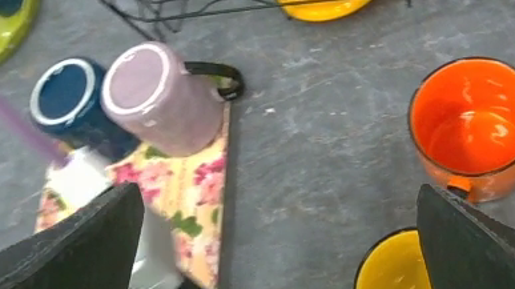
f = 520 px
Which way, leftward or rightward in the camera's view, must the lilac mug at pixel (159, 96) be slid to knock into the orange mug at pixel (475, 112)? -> rightward
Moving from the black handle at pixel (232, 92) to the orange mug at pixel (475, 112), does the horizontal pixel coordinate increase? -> yes
